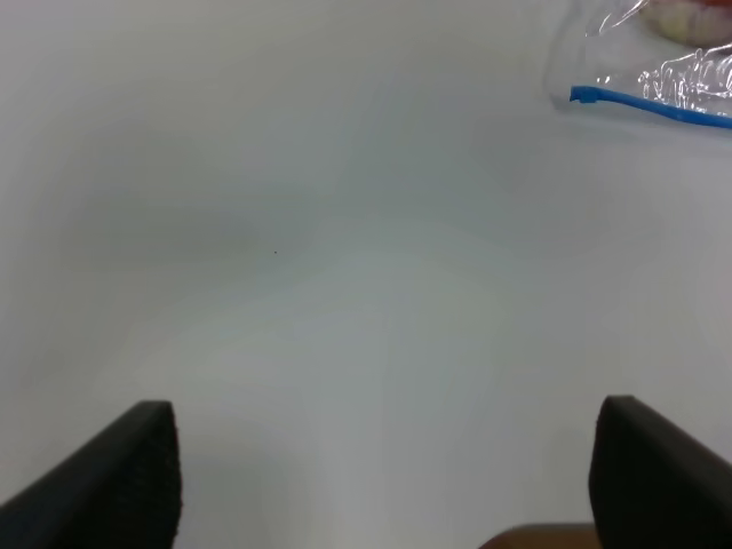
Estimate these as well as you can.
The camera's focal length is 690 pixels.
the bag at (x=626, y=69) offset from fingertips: Right by 17.7 cm, up by 1.9 cm and forward by 40.7 cm.
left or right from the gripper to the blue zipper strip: Right.
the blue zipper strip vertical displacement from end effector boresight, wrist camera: Up by 0.4 cm.
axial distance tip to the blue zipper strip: 39.2 cm.
